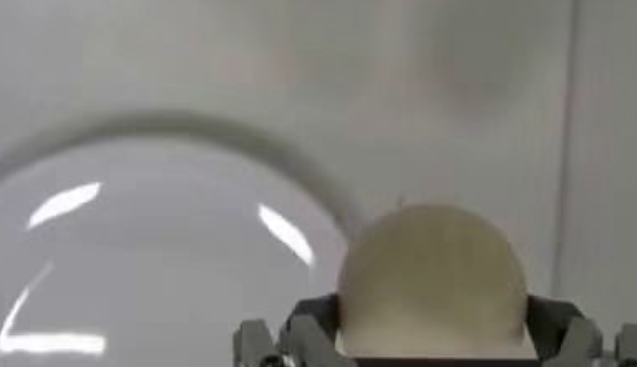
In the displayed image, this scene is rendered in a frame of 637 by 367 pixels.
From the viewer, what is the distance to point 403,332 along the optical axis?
8.33 inches

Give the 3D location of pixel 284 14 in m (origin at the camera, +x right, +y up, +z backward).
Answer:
(-0.025, 0.134, -0.438)

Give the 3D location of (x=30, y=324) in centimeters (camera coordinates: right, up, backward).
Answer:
(-19.2, -9.5, -40.3)

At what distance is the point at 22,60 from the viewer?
0.41m

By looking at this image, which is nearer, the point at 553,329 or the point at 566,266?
the point at 553,329

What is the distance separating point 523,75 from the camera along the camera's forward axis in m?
0.47

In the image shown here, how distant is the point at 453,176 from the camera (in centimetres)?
45.2

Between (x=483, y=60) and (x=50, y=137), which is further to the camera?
(x=483, y=60)

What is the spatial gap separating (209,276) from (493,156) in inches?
9.89

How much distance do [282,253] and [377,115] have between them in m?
0.13

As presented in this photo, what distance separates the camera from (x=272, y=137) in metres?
0.43

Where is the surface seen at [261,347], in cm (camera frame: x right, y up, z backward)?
(-1.6, -4.8, -16.4)

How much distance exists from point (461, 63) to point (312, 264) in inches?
8.34

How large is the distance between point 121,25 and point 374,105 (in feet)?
0.64

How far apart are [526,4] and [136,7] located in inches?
12.79

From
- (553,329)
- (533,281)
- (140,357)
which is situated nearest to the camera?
(553,329)

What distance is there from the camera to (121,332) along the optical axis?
41.1 cm

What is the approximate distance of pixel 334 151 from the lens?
439 mm

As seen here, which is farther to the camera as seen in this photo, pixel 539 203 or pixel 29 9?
pixel 539 203

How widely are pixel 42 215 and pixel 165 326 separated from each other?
0.366ft

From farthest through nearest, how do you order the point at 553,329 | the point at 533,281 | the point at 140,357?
the point at 533,281
the point at 140,357
the point at 553,329

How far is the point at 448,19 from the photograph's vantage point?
45.7cm

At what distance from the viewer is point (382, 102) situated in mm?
446
